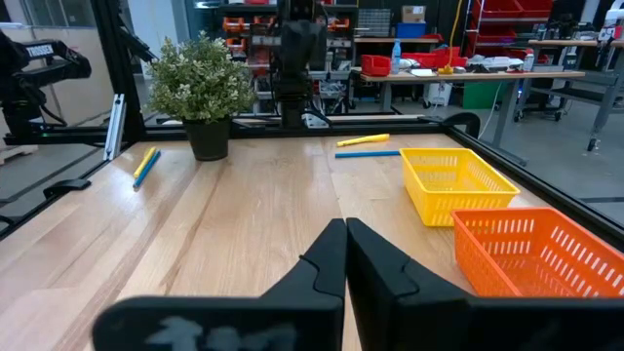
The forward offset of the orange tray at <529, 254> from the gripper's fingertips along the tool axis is 19 cm.
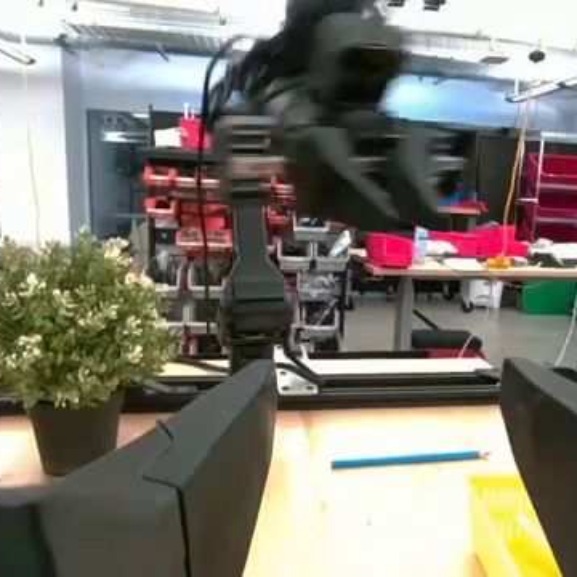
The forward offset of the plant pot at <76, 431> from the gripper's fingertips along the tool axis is 29 cm.
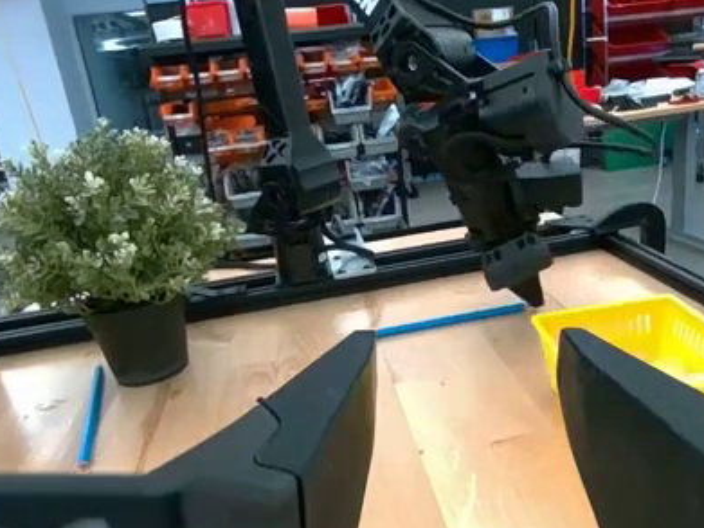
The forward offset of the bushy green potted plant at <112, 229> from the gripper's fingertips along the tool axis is 33 cm.
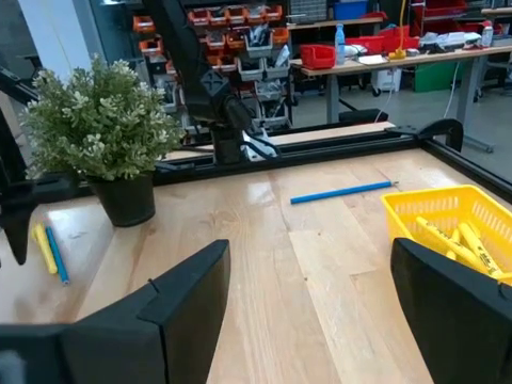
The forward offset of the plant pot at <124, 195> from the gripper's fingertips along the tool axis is 33 cm.
